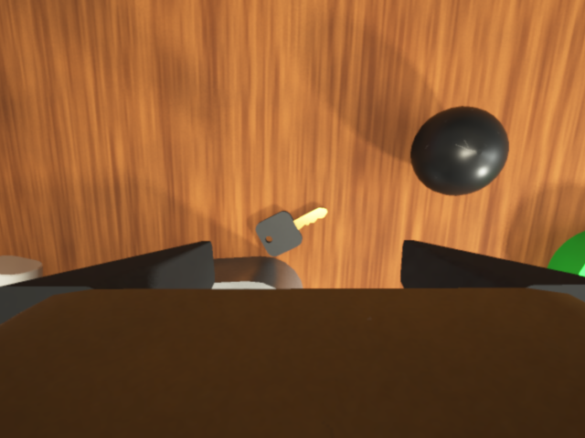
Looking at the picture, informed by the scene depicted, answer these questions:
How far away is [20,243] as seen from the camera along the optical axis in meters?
0.186

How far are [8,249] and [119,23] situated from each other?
14.7 centimetres

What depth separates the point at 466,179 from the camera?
0.123 metres

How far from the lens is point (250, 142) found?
6.42 inches

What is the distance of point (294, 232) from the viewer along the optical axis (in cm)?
16.8

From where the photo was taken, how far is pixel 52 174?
0.176m

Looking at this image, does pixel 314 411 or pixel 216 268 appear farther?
pixel 216 268

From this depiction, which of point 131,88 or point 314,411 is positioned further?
point 131,88

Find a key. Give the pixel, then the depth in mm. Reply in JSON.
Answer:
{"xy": [285, 230], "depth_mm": 168}

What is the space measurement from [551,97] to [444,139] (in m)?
0.076

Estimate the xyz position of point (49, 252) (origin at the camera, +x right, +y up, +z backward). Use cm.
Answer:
(-14.4, -2.0, -18.6)

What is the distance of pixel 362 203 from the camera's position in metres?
0.165

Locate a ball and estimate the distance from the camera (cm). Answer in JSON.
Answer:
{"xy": [460, 151], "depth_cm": 11.9}

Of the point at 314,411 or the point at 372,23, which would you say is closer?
the point at 314,411

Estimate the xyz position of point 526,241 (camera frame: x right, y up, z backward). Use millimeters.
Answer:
(128, -12, -162)

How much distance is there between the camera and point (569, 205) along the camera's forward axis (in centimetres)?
15.6

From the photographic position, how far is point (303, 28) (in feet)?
0.491

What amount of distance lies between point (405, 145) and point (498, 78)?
2.13 inches

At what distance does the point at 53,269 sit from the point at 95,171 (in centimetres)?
6.9
